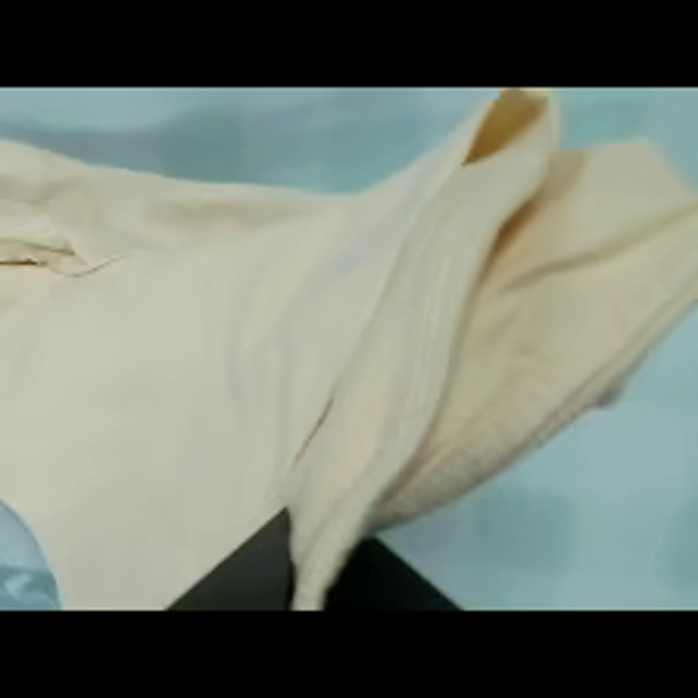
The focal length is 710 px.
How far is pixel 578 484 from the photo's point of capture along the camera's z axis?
292 mm

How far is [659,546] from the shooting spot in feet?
0.944

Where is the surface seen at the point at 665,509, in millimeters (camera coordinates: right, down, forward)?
(143, 48, 282)

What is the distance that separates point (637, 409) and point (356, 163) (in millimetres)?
146

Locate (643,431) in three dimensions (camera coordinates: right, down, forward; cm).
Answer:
(13.2, 1.7, 27.7)

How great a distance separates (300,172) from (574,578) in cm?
20.7

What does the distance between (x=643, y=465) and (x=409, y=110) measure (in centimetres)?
16.6

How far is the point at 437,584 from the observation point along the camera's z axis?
1.076 ft

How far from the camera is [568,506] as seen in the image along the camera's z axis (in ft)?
0.972

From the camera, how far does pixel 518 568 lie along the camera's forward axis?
0.312m

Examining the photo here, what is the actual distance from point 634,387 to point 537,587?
9.8cm

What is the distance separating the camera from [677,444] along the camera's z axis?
0.273 m

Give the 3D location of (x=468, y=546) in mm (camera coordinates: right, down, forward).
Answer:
(74, 71, 318)

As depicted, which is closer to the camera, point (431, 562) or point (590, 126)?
point (590, 126)

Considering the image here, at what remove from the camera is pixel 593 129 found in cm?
25.9

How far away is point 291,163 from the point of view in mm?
300

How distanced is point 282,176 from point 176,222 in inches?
4.01

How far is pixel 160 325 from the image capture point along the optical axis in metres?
0.210

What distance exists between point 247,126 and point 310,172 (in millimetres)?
35
